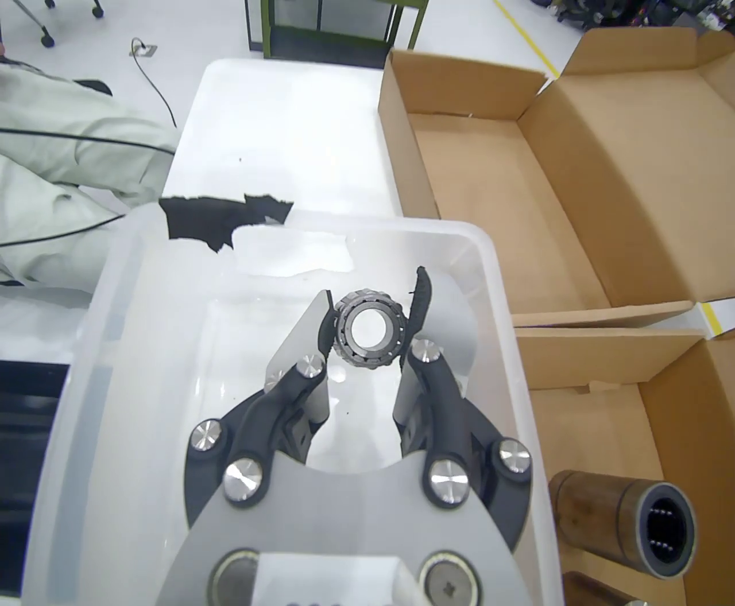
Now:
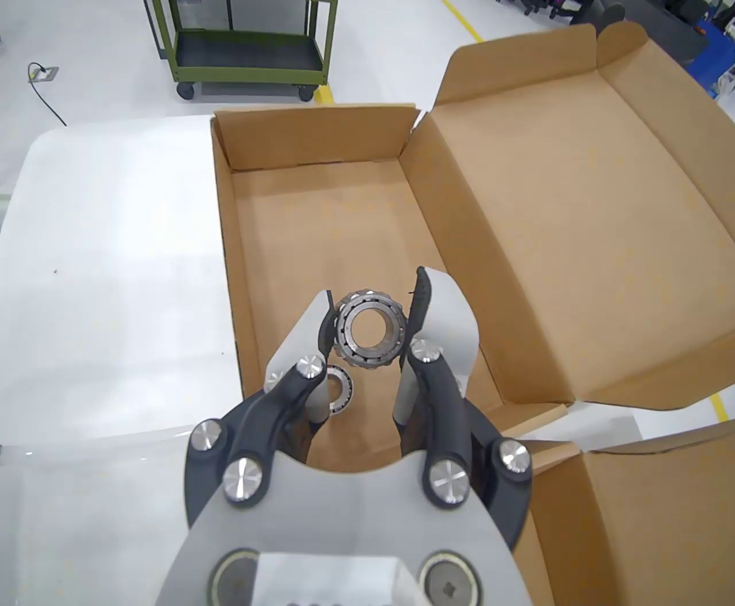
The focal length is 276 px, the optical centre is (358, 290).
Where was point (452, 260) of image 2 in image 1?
[571, 201]
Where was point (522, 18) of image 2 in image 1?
hidden
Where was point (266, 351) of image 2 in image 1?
hidden
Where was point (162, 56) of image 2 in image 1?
[252, 48]
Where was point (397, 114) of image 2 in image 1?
[529, 78]
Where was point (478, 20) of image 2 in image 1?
[545, 42]
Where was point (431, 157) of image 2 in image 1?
[556, 117]
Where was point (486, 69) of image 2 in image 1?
[608, 51]
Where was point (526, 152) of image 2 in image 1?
[642, 118]
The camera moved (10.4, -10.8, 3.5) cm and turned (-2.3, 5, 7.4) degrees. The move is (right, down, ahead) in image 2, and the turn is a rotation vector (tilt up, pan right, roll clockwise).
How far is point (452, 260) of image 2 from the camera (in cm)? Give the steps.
Same point in image 1: (571, 201)
Lens distortion: too large to triangulate
Depth by eye ~ 26.9 cm
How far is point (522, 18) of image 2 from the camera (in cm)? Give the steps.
Same point in image 1: hidden, so can't triangulate
Depth by eye ~ 208.4 cm
